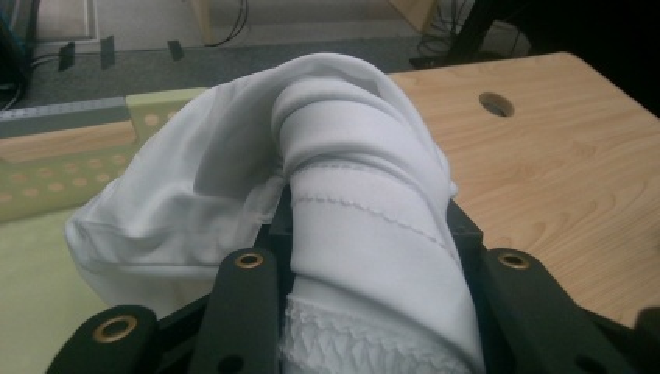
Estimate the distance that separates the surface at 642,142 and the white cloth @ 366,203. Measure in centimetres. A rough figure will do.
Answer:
Around 56 cm.
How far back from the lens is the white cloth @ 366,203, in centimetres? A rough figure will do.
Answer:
7 cm, roughly.
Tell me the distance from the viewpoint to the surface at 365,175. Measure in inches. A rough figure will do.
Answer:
Roughly 3 in.
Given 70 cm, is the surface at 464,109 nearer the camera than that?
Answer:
yes
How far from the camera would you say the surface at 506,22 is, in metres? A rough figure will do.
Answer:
The camera is 1.42 m from the surface at 506,22.
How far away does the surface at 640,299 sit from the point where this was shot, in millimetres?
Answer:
300 mm.
